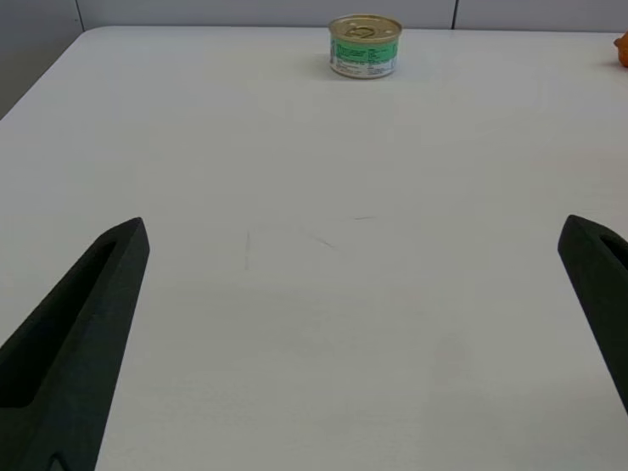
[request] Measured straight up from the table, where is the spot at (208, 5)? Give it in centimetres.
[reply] about 2.2 cm
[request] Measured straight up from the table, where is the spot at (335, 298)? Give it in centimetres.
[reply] about 0.0 cm
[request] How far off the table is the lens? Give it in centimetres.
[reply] about 19.9 cm
